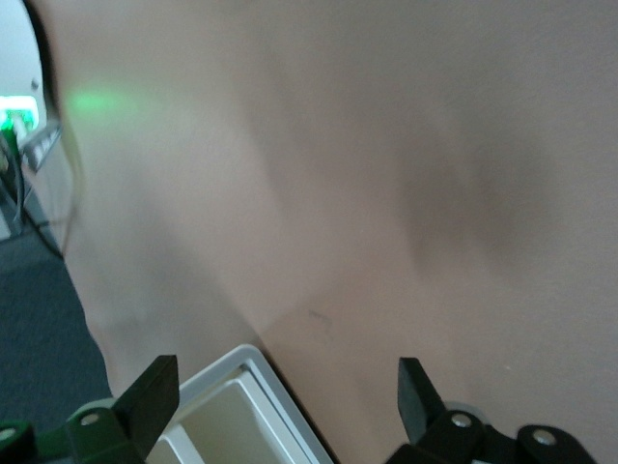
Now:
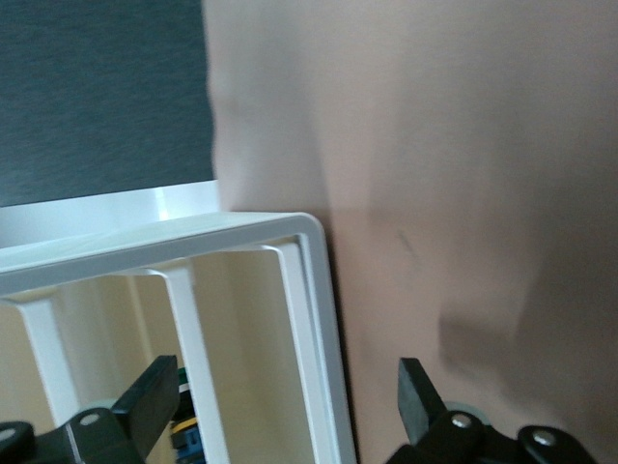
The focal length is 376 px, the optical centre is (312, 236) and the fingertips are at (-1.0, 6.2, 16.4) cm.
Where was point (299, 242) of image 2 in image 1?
[247, 366]
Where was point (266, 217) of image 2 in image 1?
[214, 364]
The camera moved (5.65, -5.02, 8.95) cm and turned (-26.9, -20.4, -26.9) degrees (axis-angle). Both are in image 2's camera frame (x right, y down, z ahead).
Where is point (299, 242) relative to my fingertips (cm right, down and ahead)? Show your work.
Match in image 1: (247, 366)
Lens distortion: small
Without the rotation = (247, 366) rotated by (26.9, 20.4, 26.9) degrees = (371, 178)
Disparity in x = 371 - 299 = 72 px
Pixels from centre = 371 - 312 = 59 px
Depth = (focal length * move right - pixels from centre * move ahead) / disparity = (376 * 5.65 - 59 * 8.95) / 72 = (2124.4 - 528.05) / 72 = 1596.35 / 72 = 22.2 cm
Right of the camera = (x - centre x) * depth / focal length = (299 - 312) * 22.2 / 376 = -0.8 cm
Down from the camera = (y - centre y) * depth / focal length = (242 - 236) * 22.2 / 376 = 0.4 cm
From the fingertips = (right, down, depth) - fingertips = (-0.8, 0.4, 22.2) - (-1.0, 6.2, 16.4) = (0.2, -5.8, 5.8) cm
Between the fingers? no
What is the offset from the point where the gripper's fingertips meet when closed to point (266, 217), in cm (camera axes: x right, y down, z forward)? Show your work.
Match in image 1: (214, 364)
Lens distortion: small
Without the rotation = (214, 364) rotated by (26.9, 20.4, 26.9) degrees = (345, 162)
Disparity in x = 345 - 266 = 79 px
Pixels from centre = 345 - 312 = 33 px
Depth = (focal length * move right - pixels from centre * move ahead) / disparity = (376 * 5.65 - 33 * 8.95) / 79 = (2124.4 - 295.35) / 79 = 1829.05 / 79 = 23.2 cm
Right of the camera = (x - centre x) * depth / focal length = (266 - 312) * 23.2 / 376 = -2.8 cm
Down from the camera = (y - centre y) * depth / focal length = (217 - 236) * 23.2 / 376 = -1.2 cm
From the fingertips = (right, down, depth) - fingertips = (-2.8, -1.2, 23.2) - (-1.0, 6.2, 16.4) = (-1.8, -7.4, 6.8) cm
Between the fingers? no
